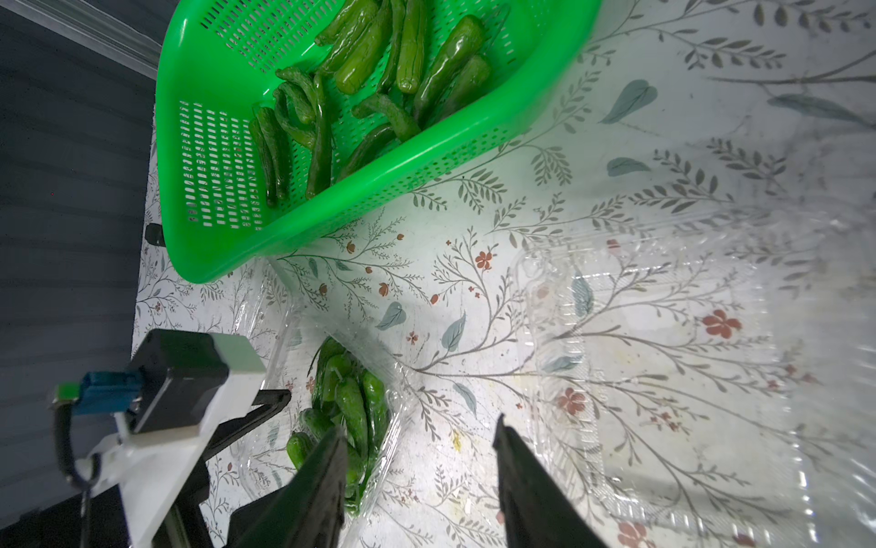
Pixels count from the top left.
(1) Which side, left or right, should the arm veer to deliberately nudge the container at x=698, y=337?
(A) right
(B) left
Solution: A
(2) Dragging the green basket at x=229, y=40 to the left in the image: away from the centre or toward the centre?
(A) toward the centre
(B) away from the centre
Solution: B
(3) From the wrist camera's view, on which side of the gripper, right or left, could another object sit without sharing the small green pepper at x=266, y=158's side?
(A) right
(B) left
Solution: A
